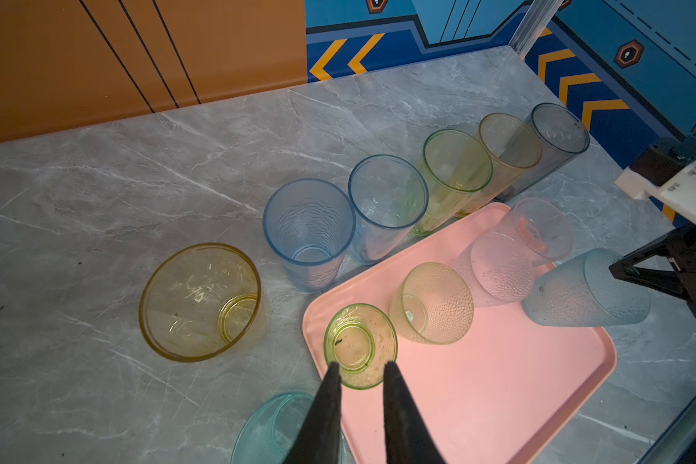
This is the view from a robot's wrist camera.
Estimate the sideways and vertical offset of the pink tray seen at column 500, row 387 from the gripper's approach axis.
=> 17.6 cm right, 23.4 cm down
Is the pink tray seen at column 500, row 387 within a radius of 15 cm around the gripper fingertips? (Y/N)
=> N
